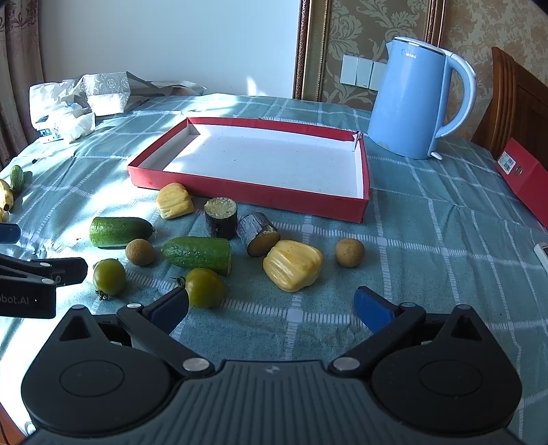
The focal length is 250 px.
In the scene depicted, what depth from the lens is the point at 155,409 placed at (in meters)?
0.04

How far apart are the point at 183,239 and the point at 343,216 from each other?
0.17 metres

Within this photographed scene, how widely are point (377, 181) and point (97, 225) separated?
0.38 m

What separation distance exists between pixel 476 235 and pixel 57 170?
2.422 feet

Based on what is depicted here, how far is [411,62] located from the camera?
335 mm

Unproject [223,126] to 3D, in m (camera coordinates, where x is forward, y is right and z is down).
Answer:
(0.432, -0.086, -0.182)

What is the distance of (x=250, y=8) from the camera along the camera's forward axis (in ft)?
1.80

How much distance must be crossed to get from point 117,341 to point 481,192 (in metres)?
0.57

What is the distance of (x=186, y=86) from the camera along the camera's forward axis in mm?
604

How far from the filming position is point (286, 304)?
0.713 feet

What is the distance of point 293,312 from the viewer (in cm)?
21.2

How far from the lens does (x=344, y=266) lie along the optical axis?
0.794ft

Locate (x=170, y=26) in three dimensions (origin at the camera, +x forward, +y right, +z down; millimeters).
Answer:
(611, -340, -676)

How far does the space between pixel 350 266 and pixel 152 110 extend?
0.59 meters

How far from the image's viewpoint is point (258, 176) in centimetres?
34.4

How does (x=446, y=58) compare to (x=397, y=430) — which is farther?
(x=446, y=58)

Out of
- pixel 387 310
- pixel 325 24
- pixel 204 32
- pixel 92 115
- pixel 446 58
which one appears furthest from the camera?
pixel 204 32

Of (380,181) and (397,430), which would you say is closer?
(397,430)

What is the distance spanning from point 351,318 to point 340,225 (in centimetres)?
11.7

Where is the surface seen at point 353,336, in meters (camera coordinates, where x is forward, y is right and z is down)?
(0.192, 0.068, 0.090)

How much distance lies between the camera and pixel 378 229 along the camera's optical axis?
288mm

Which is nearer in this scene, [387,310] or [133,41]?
[387,310]

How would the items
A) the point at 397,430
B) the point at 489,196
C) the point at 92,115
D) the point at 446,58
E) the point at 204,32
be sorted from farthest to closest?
1. the point at 204,32
2. the point at 92,115
3. the point at 489,196
4. the point at 446,58
5. the point at 397,430
